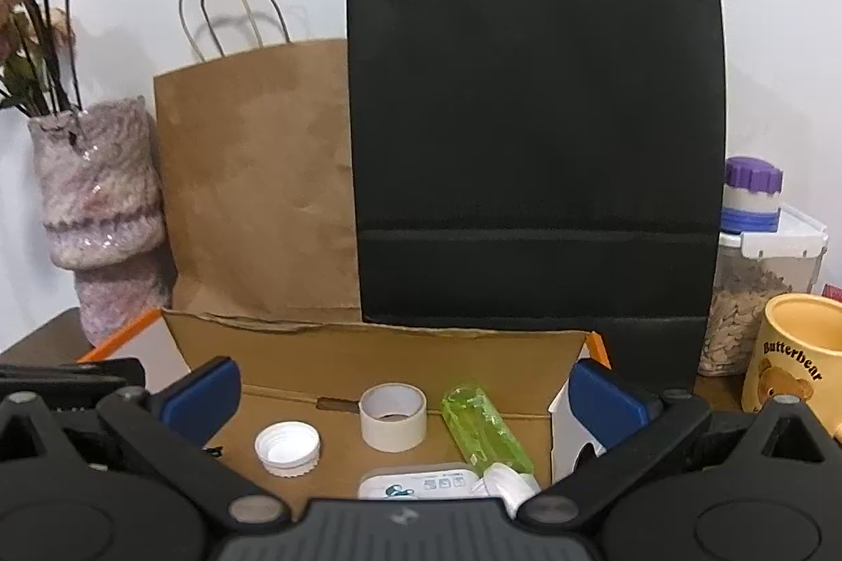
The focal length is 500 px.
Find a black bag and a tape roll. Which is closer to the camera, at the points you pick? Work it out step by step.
Black bag: pixel (538, 85), depth ~ 30.3 cm
Tape roll: pixel (391, 409), depth ~ 33.7 cm
Depths: 30.3 < 33.7
Closer: black bag
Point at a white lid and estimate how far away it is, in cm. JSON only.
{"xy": [286, 446], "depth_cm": 29.8}
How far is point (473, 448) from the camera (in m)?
0.278
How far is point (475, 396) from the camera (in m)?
0.317
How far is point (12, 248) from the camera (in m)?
0.595
